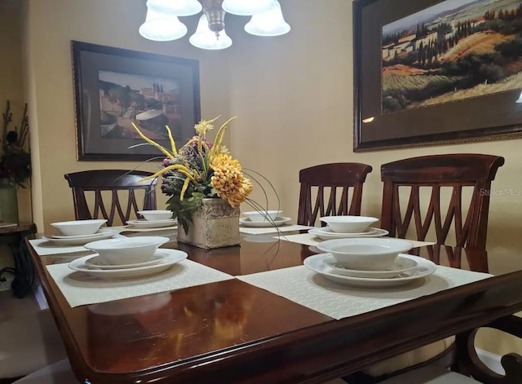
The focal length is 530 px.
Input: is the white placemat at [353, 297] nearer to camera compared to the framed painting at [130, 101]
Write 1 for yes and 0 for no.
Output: 1
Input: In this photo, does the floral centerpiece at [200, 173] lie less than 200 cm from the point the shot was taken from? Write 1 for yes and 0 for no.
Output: 1
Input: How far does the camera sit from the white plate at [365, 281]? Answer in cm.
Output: Around 99.7 cm.
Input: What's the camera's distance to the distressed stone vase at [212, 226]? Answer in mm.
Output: About 1498 mm.
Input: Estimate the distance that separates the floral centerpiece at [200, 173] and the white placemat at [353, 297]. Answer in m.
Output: approx 0.720 m
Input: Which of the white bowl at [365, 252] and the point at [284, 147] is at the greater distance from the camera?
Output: The point at [284, 147].
